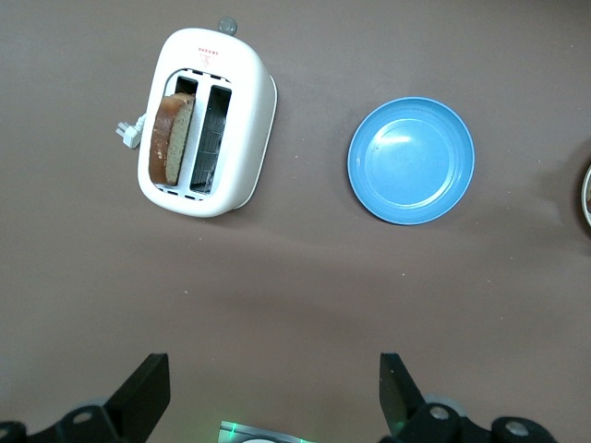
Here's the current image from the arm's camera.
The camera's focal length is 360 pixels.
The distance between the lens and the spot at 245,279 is 62.3cm.
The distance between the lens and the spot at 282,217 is 60.3cm.
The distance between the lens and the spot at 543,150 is 57.1cm.
